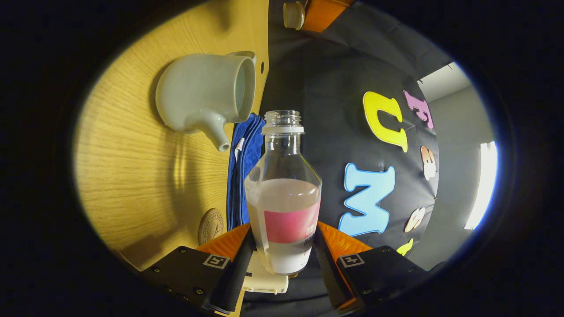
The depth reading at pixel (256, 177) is 97 millimeters.
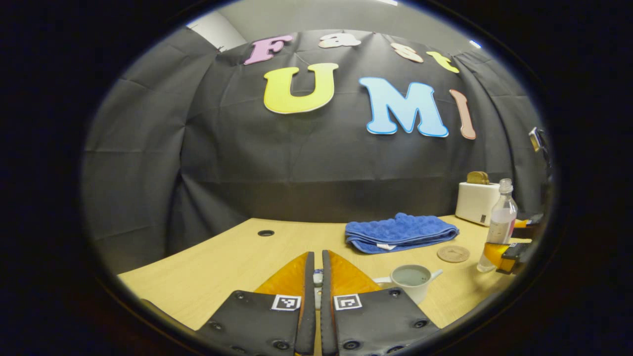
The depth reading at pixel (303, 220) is 604 millimeters.
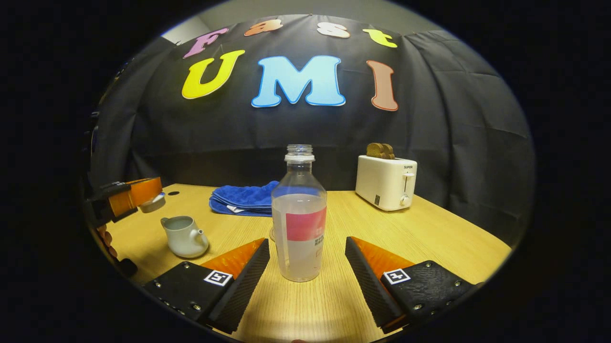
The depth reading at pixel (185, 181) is 619 millimeters.
